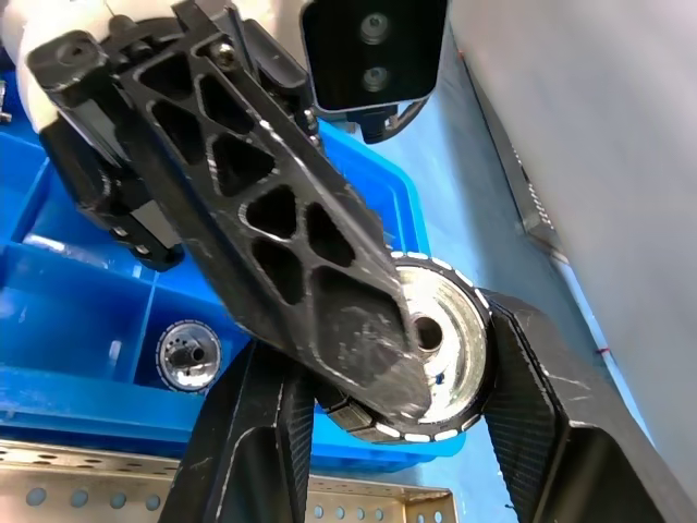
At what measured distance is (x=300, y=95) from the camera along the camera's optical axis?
96mm

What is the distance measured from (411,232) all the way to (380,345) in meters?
0.277

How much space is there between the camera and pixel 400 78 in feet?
0.412

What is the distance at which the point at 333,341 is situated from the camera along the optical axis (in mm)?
64

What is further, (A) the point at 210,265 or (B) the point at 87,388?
(B) the point at 87,388

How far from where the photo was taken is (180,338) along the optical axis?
0.201 m

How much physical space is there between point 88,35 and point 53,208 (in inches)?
6.27

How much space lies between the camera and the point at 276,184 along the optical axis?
0.216 feet

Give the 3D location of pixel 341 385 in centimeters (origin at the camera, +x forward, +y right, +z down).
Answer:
(6.4, 0.0, 1.8)

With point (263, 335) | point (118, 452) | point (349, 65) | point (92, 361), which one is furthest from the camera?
point (92, 361)

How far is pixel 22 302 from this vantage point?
18.2 centimetres

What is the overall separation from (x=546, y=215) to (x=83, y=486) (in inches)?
26.28

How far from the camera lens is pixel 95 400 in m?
0.139

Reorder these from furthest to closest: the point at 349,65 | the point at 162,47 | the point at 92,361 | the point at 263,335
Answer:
the point at 92,361
the point at 349,65
the point at 162,47
the point at 263,335

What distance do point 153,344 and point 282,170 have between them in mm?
167

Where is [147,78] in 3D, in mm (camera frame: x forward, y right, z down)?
(78, -36, -34)

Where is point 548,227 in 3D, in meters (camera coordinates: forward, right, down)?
(0.638, 0.304, -0.056)

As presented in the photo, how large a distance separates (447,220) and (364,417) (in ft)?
1.461

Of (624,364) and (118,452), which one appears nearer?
(118,452)

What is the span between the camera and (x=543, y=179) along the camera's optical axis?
68.3cm

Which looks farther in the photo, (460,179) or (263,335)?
(460,179)

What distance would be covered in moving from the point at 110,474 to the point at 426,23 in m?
0.205

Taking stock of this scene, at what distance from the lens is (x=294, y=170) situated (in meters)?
0.066
